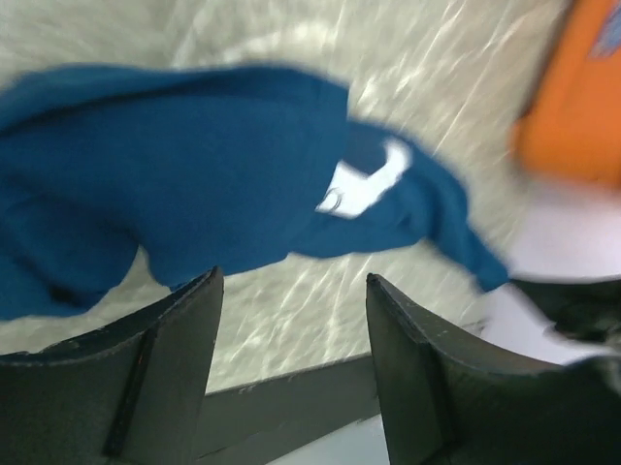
Along the tool's pointing axis, how far past the tip is the blue cloth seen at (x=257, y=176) (meters)?
0.084 m
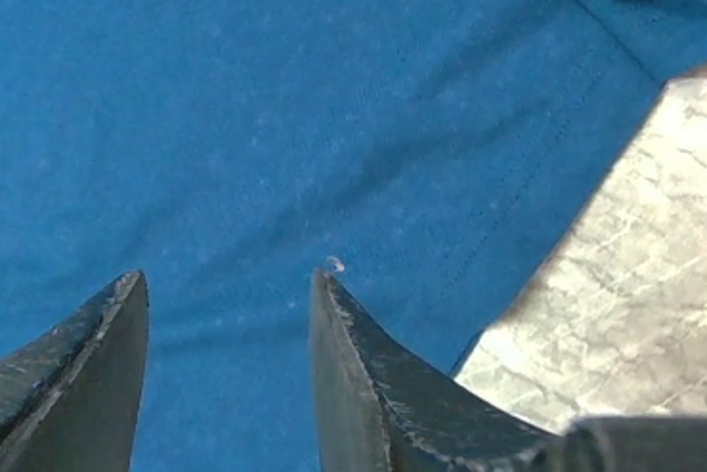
Along the tool's pointing axis, how far past the tip is the fabric seen at (x=226, y=21) (meters)?
0.157 m
